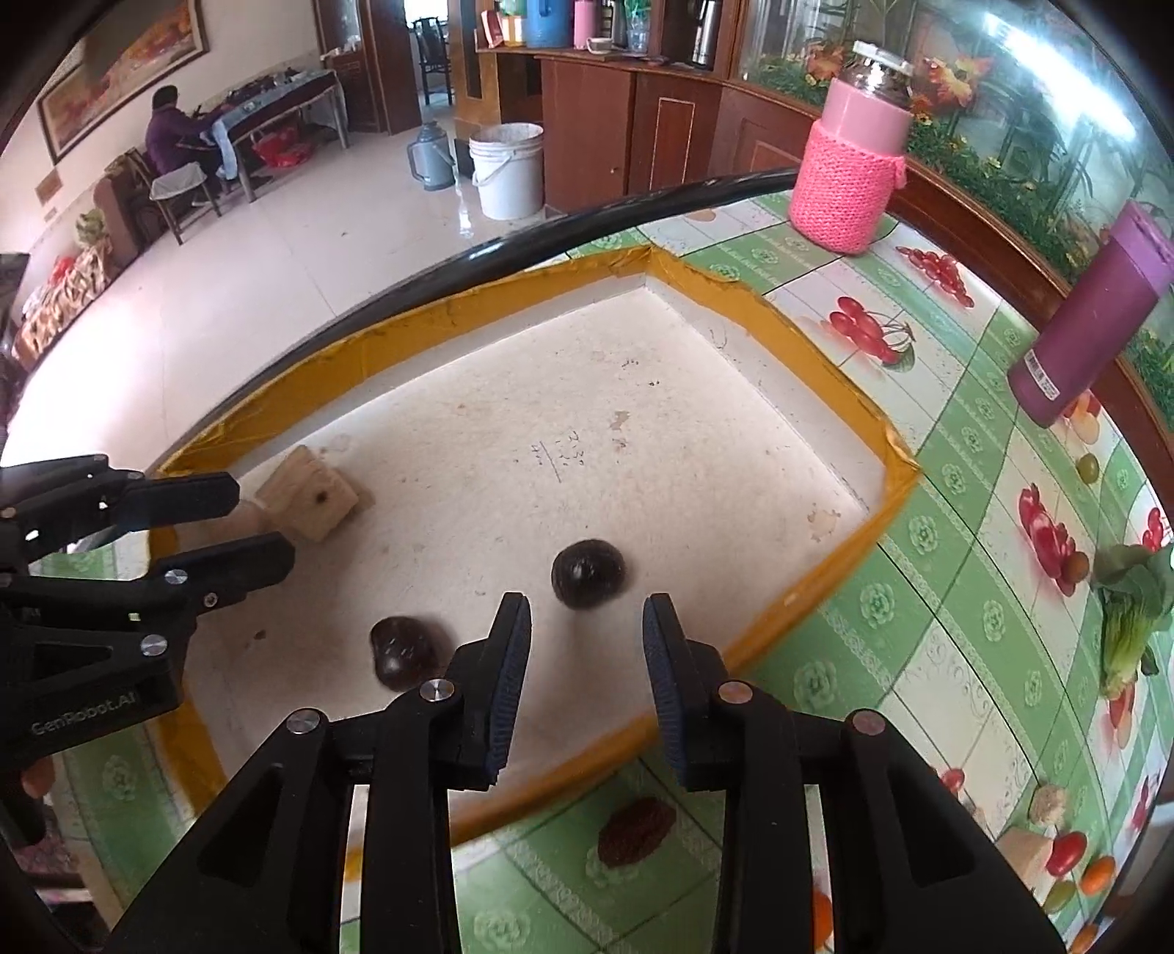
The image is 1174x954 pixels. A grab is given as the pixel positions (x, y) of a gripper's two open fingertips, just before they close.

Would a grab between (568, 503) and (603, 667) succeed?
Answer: Yes

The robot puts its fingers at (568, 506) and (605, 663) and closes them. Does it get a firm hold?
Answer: Yes

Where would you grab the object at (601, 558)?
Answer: [[522, 572], [649, 587]]

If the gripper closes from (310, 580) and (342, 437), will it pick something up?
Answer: Yes

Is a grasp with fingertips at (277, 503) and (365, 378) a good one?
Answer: No

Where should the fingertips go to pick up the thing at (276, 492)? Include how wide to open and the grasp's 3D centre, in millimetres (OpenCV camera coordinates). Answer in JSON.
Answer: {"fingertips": [[280, 559], [359, 464]], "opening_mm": 55, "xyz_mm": [-112, 9, 168]}

